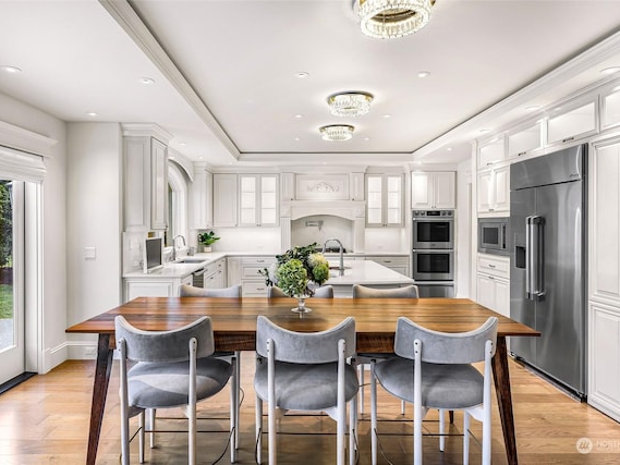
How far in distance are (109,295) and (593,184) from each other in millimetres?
4394

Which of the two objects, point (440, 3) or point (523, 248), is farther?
point (523, 248)

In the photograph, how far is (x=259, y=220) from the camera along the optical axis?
729 centimetres

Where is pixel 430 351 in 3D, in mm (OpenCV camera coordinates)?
(556, 546, 1848)

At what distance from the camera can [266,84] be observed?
11.0ft

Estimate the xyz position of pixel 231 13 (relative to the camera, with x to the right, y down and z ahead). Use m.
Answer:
(-0.44, -1.22, 2.24)

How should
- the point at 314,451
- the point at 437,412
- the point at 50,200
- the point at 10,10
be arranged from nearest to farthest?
1. the point at 10,10
2. the point at 314,451
3. the point at 437,412
4. the point at 50,200

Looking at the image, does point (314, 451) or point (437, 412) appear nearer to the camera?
point (314, 451)

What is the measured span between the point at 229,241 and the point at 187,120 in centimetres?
383

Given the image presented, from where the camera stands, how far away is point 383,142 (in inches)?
231

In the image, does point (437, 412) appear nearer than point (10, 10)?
No

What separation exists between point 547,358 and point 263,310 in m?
2.62

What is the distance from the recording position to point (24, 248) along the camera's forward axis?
363cm

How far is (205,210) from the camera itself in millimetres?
6856

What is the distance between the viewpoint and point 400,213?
7.27m

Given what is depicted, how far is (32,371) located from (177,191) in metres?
3.54

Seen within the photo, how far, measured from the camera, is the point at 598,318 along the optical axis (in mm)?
2946

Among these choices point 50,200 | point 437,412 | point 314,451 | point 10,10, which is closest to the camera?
point 10,10

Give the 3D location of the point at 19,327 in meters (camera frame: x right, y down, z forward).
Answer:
(-2.61, 0.85, 3.59)

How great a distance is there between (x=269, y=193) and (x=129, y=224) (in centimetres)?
340

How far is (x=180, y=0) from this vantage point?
211 cm

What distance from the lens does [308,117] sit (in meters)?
4.44

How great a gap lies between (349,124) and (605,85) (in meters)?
2.55
